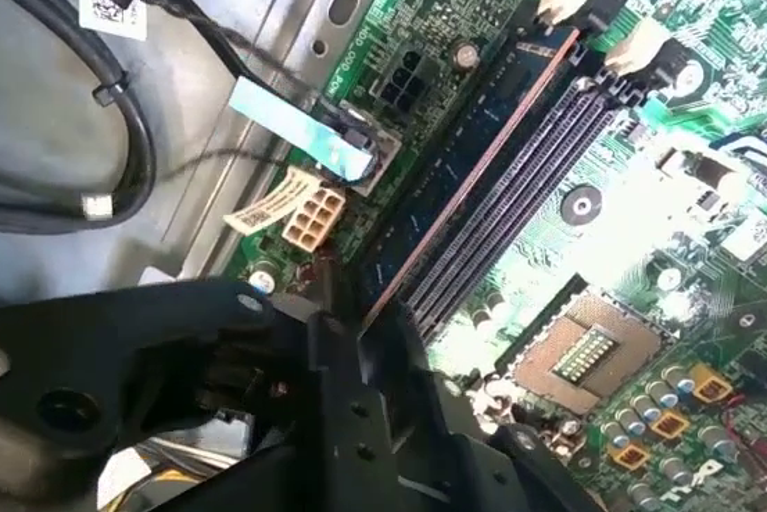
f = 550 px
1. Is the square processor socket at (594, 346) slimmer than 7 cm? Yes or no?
Yes
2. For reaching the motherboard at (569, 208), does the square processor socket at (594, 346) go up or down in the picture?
Up
